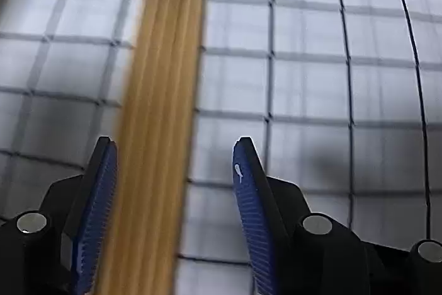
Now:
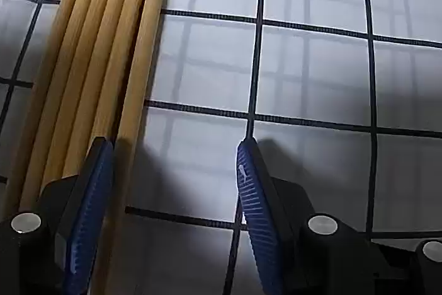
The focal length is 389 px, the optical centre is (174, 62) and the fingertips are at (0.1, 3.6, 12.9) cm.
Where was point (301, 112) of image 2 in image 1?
[298, 179]
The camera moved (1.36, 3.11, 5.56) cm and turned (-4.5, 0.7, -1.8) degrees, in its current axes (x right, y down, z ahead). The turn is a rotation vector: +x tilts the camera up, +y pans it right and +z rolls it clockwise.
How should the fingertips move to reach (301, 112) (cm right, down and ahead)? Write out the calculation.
Same point in image 1: (298, 179)
Lens distortion: too large to triangulate
Depth ≈ 13.6 cm
Right of the camera ≈ 4.6 cm
Down from the camera ≈ 1.8 cm
From the fingertips = (right, down, depth) - fingertips = (4.6, 1.8, 13.6) - (0.1, 3.6, 12.9) = (4.5, -1.8, 0.7) cm
Would the fingertips close on that exact spot? maybe
